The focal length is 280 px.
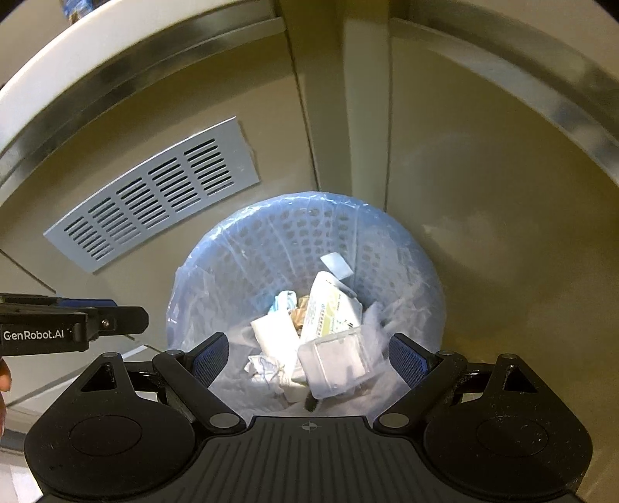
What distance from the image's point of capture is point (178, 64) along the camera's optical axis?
156 mm

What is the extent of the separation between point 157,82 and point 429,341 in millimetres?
281

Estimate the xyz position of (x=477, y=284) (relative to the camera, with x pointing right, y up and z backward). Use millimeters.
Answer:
(119, -12, -177)

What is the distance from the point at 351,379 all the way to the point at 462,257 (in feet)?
0.528

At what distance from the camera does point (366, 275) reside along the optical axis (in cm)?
32.7

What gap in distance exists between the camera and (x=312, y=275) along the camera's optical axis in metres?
0.370

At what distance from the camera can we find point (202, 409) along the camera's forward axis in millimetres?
61

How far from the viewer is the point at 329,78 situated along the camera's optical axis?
0.215 m

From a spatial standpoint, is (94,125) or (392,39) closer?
(392,39)

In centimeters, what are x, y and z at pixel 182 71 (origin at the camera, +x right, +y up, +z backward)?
(-9.2, 14.3, -16.3)

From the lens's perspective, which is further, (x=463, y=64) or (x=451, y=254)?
(x=451, y=254)

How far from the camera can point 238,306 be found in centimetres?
32.6

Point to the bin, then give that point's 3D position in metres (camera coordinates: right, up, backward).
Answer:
(406, 247), at (0.088, 0.017, -0.245)

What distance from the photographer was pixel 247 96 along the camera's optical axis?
203 mm

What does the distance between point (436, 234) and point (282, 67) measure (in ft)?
0.596

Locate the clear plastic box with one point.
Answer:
(334, 363)

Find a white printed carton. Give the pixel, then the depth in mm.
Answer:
[329, 305], 328 mm

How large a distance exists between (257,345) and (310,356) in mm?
72

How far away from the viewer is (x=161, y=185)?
0.232 metres

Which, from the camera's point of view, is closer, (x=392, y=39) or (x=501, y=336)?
(x=392, y=39)
